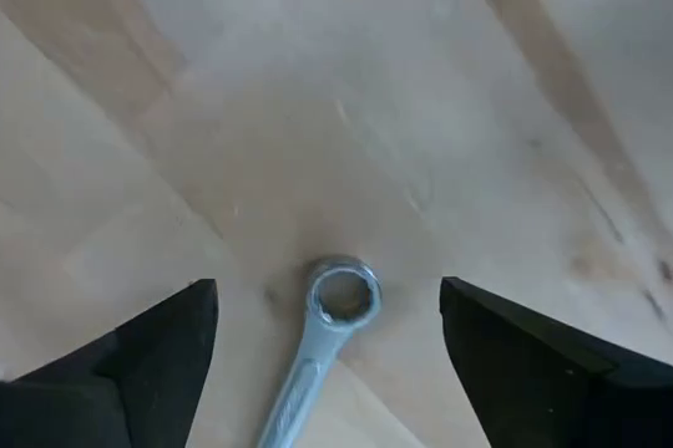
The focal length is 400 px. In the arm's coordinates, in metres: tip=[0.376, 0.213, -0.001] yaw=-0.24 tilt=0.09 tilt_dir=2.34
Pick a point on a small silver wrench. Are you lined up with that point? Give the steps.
Small silver wrench: pixel (320, 342)
Spot straight below the gripper: (329, 280)
Offset right in the image ≈ -0.002 m
Offset up in the image ≈ -0.021 m
Image right, in the arm's axes = (cos(yaw), sin(yaw)) = (cos(-0.24), sin(-0.24)) = (0.971, -0.238)
Image up, in the arm's axes = (-sin(yaw), cos(yaw)) = (0.238, 0.971)
Move = offset right × image right + offset up × image up = -0.002 × (0.971, -0.238) + (-0.021) × (0.238, 0.971) = (-0.007, -0.020) m
Goal = tip + move = (0.376, 0.213) + (-0.007, -0.020) = (0.369, 0.193) m
Distance to move = √((-0.007)² + (-0.020)²) = 0.021 m
Lined up (within 0.02 m)? 0.021 ≥ 0.02, so no
